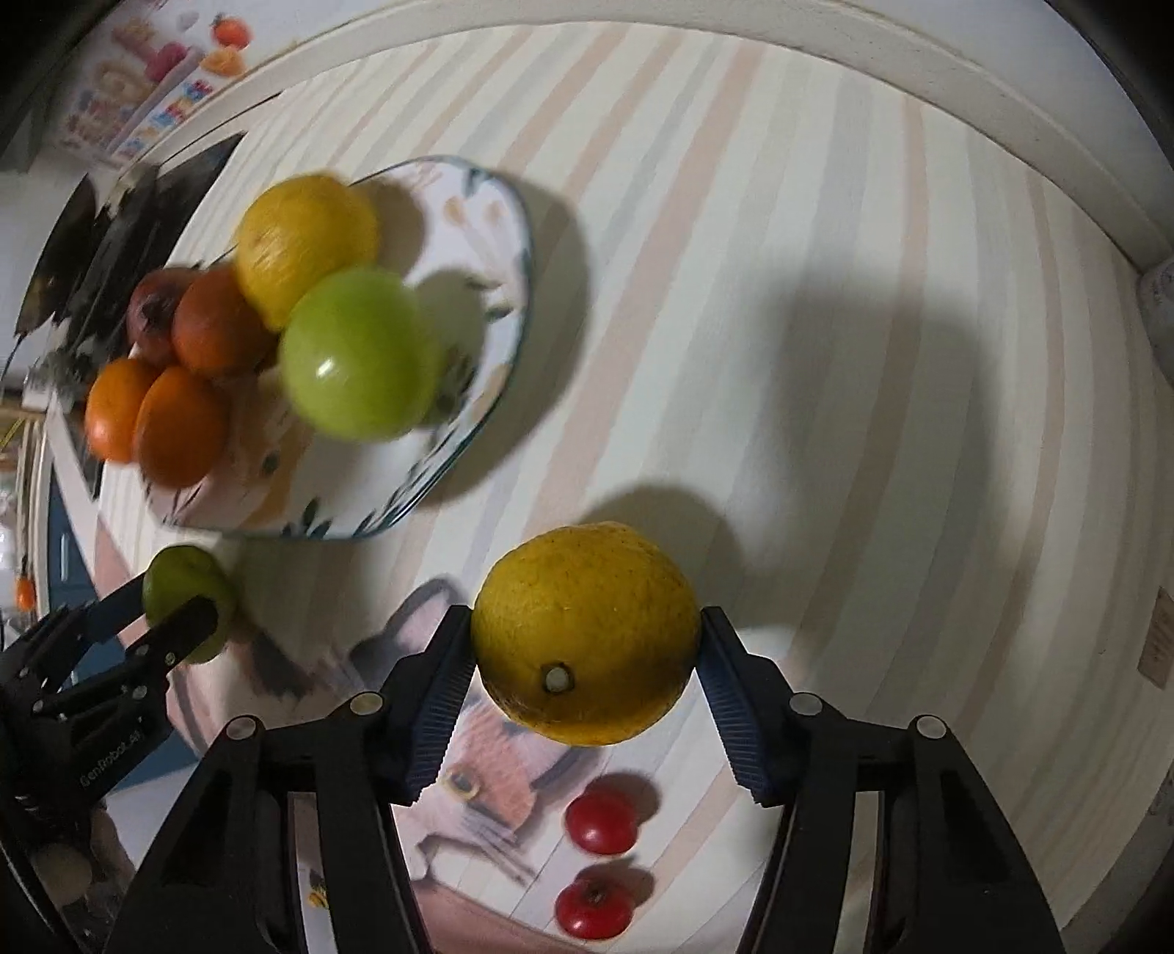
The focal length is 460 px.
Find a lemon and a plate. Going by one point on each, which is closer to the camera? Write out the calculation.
Lemon: pixel (585, 617), depth ≈ 9.0 cm
Plate: pixel (454, 227), depth ≈ 15.1 cm
Comparison: 9.0 < 15.1
Closer: lemon
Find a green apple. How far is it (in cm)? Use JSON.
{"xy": [360, 356], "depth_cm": 11.0}
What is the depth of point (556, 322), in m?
0.153
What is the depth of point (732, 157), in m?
0.143
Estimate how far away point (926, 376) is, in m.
0.124
